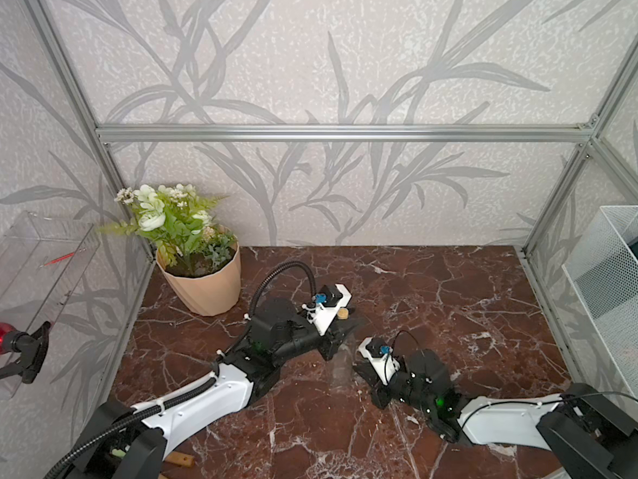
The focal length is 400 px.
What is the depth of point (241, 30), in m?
0.815
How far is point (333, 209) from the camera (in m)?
1.167
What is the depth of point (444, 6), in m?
0.784
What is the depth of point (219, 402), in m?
0.554
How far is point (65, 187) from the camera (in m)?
0.885
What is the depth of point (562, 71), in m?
0.876
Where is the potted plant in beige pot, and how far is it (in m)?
(199, 261), 1.037 m
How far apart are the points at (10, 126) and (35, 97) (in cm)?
10.0
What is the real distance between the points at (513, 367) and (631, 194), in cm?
45.8
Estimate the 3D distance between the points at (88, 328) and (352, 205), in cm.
76.2
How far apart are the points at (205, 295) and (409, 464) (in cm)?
60.0
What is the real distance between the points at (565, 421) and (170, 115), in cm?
98.0
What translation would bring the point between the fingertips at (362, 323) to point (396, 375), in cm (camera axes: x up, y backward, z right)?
-10.1, -0.3, 6.8
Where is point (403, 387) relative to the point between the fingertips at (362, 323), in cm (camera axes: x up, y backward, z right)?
-11.9, 1.9, 7.8
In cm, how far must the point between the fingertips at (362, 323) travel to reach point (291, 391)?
28.2
